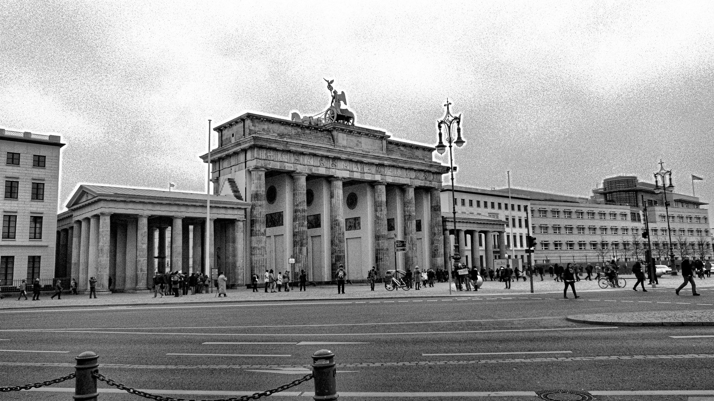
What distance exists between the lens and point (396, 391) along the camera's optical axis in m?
7.22

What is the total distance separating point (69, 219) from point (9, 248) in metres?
7.54

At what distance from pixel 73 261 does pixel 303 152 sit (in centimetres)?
2279

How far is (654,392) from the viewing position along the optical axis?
686 centimetres

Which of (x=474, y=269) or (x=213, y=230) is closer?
(x=474, y=269)

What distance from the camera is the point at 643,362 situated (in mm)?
8852

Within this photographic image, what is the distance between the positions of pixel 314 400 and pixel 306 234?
163 feet

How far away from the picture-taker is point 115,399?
294 inches

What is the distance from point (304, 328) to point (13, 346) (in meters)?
6.94

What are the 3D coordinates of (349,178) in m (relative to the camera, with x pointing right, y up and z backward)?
(-0.76, 2.40, -59.34)

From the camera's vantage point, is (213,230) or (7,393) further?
(213,230)

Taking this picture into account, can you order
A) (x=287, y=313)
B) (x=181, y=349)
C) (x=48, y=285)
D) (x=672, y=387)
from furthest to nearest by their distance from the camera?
(x=48, y=285), (x=287, y=313), (x=181, y=349), (x=672, y=387)

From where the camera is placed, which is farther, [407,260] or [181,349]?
[407,260]

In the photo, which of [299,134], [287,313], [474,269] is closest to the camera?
[287,313]

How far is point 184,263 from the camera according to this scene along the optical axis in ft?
183

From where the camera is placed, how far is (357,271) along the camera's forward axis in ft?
203

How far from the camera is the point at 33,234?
46.6 metres

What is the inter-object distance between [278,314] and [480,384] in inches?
559

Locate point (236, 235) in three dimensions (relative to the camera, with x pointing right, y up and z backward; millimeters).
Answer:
(-10703, -3131, -49469)

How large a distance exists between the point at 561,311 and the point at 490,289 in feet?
67.1

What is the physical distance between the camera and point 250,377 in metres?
8.33

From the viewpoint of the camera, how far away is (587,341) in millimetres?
11281

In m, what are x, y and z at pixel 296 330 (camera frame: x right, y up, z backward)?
(-1.63, -3.50, -14.90)
